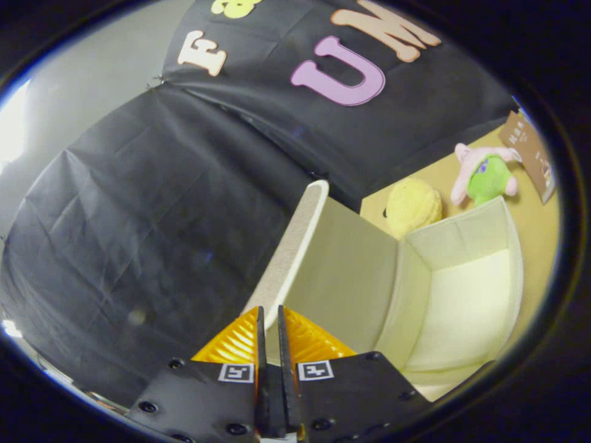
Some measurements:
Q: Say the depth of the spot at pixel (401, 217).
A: Depth: 464 mm.
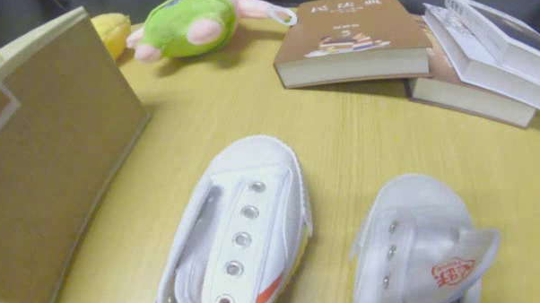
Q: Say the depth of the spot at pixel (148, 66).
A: Depth: 434 mm.
